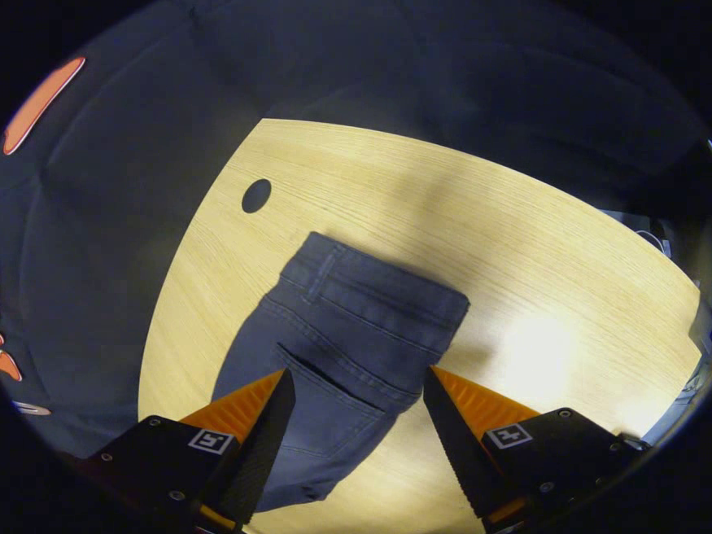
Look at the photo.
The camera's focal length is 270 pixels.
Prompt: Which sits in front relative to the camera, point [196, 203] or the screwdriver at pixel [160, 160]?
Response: I can't find the screwdriver in this picture.

Prompt: How far back from the lens is the light wooden table at pixel [543, 236]?
Response: It's about 18.0 cm away.

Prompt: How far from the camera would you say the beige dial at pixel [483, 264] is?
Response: I can't tell, because I don't see any beige dial.

